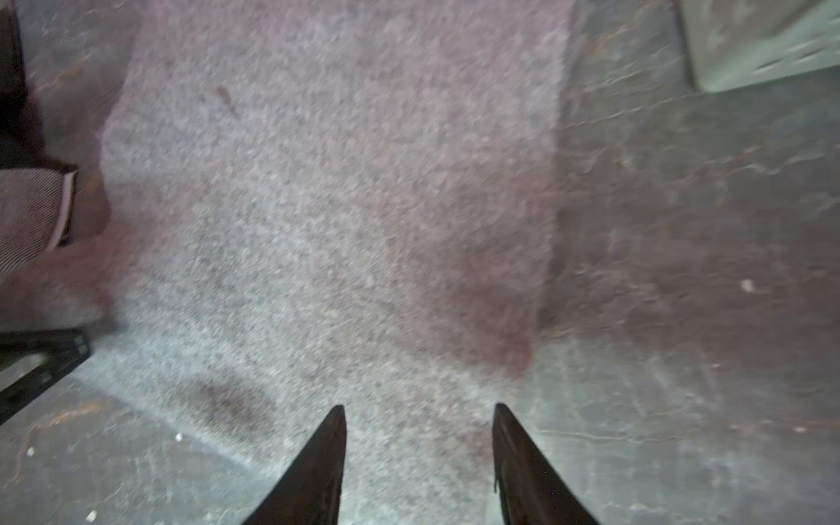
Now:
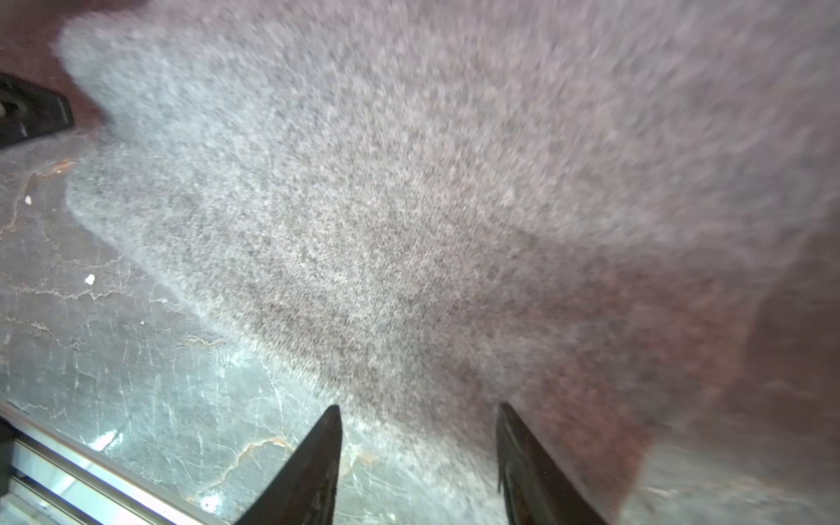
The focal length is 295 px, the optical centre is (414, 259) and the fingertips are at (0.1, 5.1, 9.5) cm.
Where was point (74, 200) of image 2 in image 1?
[74, 446]
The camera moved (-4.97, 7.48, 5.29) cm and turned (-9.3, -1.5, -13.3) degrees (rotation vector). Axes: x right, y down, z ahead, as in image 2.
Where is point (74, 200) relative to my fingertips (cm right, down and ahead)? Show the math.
In image 1: (74, 446)
Lens distortion: small, but non-square pixels can throw off triangulation
Depth ≈ 19.9 cm
Right of the camera ≈ -23.1 cm
Down from the camera ≈ -3.7 cm
Offset = (right, down, depth) - fingertips = (-23.1, -3.7, 19.9) - (0.1, 5.1, 9.5) = (-23.2, -8.8, 10.4) cm
Between the fingers? no
